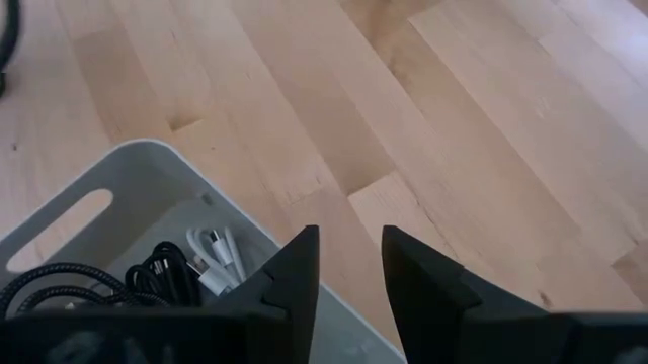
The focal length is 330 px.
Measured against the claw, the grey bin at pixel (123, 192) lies left.
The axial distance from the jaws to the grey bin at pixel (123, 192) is 3.3 in.
